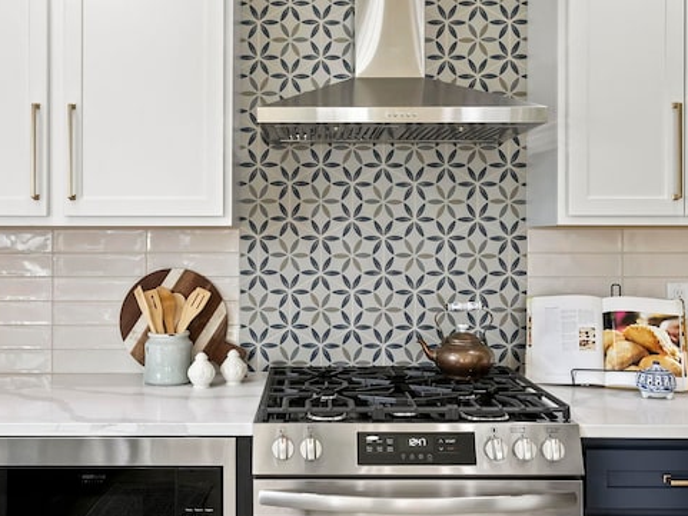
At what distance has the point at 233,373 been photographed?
7.42 feet

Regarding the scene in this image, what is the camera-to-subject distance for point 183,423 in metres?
1.80

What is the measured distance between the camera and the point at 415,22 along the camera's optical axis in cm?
231

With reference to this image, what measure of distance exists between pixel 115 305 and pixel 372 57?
1151 millimetres

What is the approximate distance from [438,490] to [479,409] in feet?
0.76

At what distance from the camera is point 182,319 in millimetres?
2395

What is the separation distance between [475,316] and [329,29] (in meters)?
1.07

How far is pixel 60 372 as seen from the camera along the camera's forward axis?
2458mm

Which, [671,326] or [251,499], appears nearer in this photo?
[251,499]

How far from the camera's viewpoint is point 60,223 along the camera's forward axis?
6.92 feet

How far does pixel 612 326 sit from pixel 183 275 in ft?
4.47

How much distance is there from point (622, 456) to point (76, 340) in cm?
168

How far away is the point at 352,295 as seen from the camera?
251cm

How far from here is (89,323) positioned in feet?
8.08

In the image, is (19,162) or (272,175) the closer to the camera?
(19,162)

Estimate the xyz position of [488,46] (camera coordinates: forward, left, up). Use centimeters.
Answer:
(251, -47, 70)

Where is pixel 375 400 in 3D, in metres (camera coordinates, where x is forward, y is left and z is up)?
(2.00, -0.08, -0.37)

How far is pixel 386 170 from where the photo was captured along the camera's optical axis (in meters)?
2.51

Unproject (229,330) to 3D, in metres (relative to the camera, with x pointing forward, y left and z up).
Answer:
(2.48, 0.38, -0.24)

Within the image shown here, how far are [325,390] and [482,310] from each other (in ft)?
2.26

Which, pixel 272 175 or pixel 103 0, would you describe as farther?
pixel 272 175
